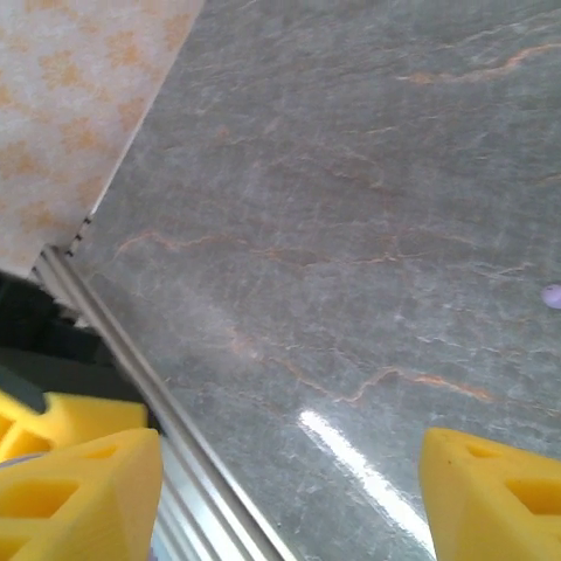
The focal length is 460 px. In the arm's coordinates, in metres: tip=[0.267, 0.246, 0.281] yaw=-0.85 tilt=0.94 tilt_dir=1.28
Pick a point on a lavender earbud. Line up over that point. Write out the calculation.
Lavender earbud: pixel (555, 297)
Spot straight below the gripper: (522, 427)
Gap right in the picture ~ 0.033 m
Gap up in the picture ~ 0.081 m
Picture right, in the arm's axes = (cos(yaw), sin(yaw)) = (cos(-0.85), sin(-0.85)) = (0.660, -0.751)
Picture up, in the arm's axes = (-sin(yaw), cos(yaw)) = (0.751, 0.660)
Move = gap right * picture right + gap up * picture up = 0.033 * (0.660, -0.751) + 0.081 * (0.751, 0.660) = (0.083, 0.029) m
New position = tip + move = (0.267, 0.246) + (0.083, 0.029) = (0.350, 0.275) m
Distance to move = sqrt(0.083**2 + 0.029**2) = 0.088 m
Lined up already (within 0.02 m)? 0.088 >= 0.02, so no
